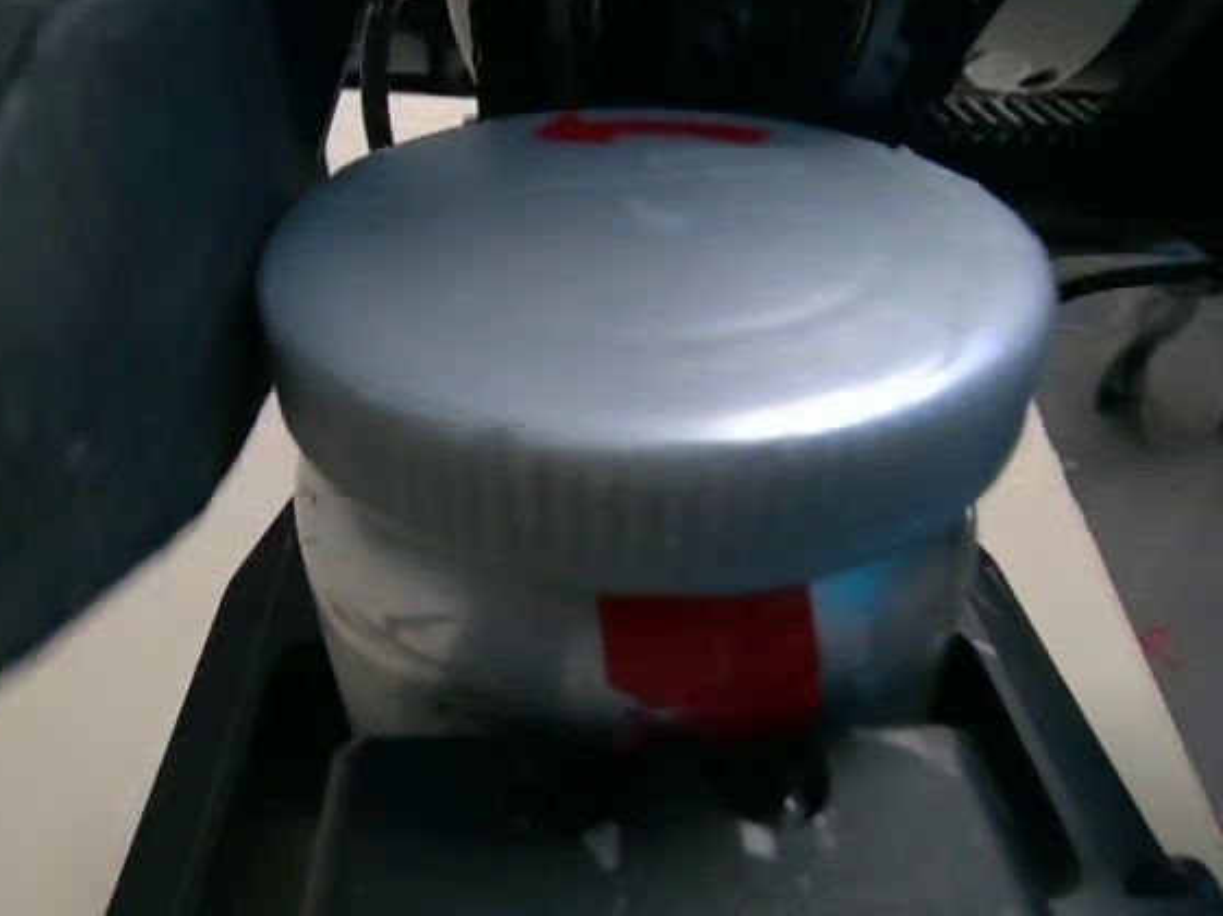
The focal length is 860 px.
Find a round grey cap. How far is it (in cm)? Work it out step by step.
Pixel: (657, 339)
Endpoints: (271, 339), (1036, 365)
Apparent size = √((1036 - 271)² + (365 - 339)²) = 765 px
Real size ≈ 5.4 cm
Distance from the camera = focal length · real size / apparent size = 860 · 5.4 / 765 = 6.1 cm
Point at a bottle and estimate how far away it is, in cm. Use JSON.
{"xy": [648, 622], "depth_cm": 5.9}
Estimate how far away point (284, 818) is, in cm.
7.6
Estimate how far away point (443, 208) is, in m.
0.07
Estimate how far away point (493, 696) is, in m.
0.06
